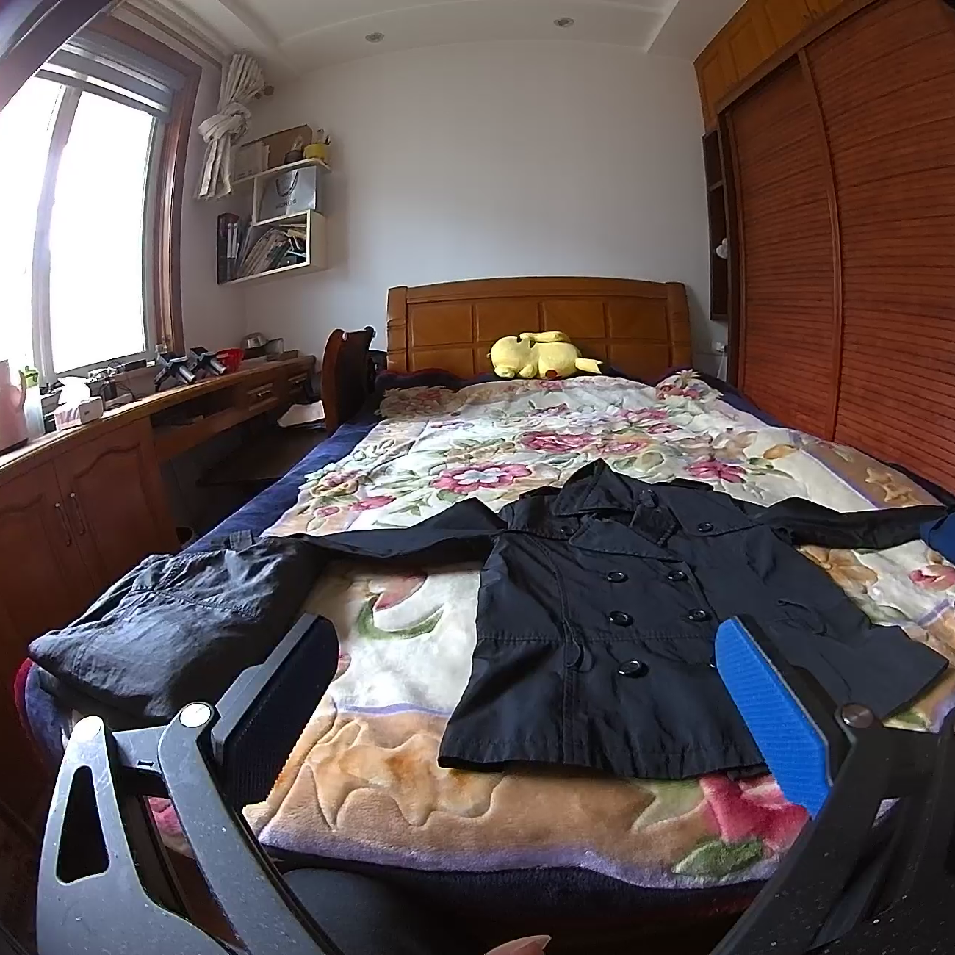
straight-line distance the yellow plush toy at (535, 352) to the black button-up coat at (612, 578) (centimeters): 140
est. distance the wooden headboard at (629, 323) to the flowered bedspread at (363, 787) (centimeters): 200
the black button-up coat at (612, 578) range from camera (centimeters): 54
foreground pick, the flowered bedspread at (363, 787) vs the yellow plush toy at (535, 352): flowered bedspread
